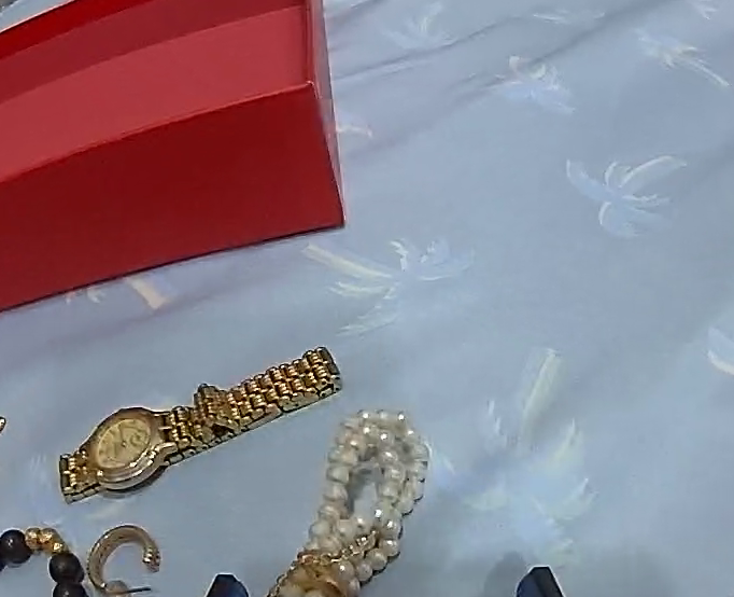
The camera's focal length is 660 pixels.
From the camera's point of view, which is nearer: the spot at pixel <351, 524> or the spot at pixel <371, 359>?
Answer:
The spot at pixel <351, 524>
distance from camera to the spot at pixel <146, 308>, in cm?
Answer:
19.9cm
Of the spot at pixel <238, 575> and the spot at pixel <608, 19>, which one is farther from the camera?
Answer:
The spot at pixel <608, 19>
In this image, which is closer: the spot at pixel <519, 71> or the spot at pixel <198, 499>?
Answer:
The spot at pixel <198, 499>
